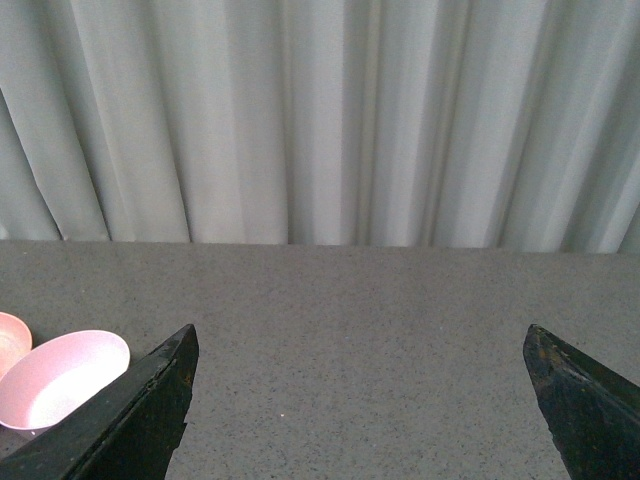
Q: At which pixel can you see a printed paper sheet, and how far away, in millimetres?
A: No printed paper sheet in view
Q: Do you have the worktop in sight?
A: Yes
